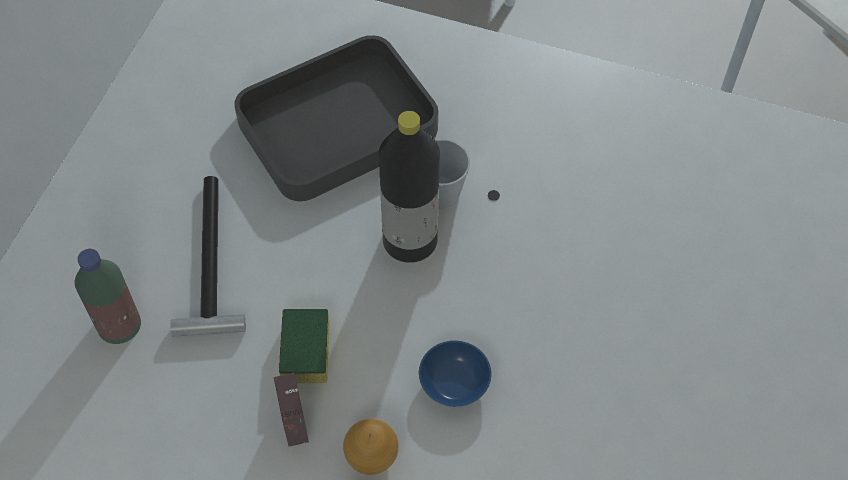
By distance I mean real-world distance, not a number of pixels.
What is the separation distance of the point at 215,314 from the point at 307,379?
180 mm

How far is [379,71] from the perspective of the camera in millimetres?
2050

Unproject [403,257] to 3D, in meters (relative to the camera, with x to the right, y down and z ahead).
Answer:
(-0.032, 0.028, 1.837)

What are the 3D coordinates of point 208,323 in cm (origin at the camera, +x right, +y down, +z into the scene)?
(-32.5, 12.6, 175.9)

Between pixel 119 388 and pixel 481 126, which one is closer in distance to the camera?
pixel 119 388

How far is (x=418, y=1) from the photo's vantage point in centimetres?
303.7

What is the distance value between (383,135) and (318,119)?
0.117 metres

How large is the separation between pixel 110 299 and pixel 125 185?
31.6 centimetres

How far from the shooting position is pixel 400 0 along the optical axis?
3.038 meters

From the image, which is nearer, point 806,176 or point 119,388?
point 119,388

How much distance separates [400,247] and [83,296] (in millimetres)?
478

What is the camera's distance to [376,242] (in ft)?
6.125

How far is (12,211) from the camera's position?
8.810ft

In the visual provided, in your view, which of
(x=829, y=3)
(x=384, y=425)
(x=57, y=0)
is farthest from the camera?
(x=57, y=0)

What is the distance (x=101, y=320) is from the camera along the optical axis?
5.593 ft

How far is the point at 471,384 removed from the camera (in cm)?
173.2

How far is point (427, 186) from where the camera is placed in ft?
5.521
